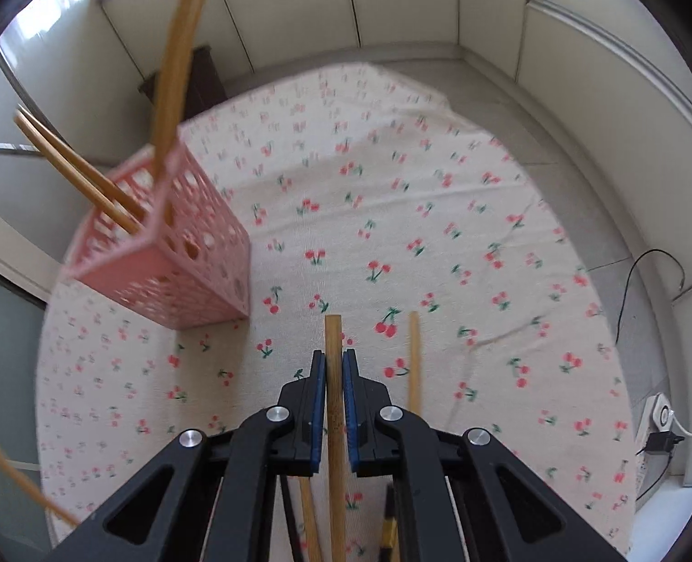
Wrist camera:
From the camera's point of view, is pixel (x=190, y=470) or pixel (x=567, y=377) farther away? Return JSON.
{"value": "pixel (x=567, y=377)"}

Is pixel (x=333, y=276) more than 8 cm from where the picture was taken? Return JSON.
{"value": true}

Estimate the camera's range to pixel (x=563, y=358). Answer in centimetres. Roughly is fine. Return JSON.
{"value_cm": 13}

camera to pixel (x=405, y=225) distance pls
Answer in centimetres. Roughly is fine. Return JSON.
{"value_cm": 19}

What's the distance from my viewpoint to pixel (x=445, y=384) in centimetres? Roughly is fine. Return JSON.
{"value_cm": 14}

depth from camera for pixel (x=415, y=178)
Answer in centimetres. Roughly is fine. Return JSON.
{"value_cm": 21}

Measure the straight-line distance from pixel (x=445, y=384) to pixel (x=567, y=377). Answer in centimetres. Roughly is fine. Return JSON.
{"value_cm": 9}

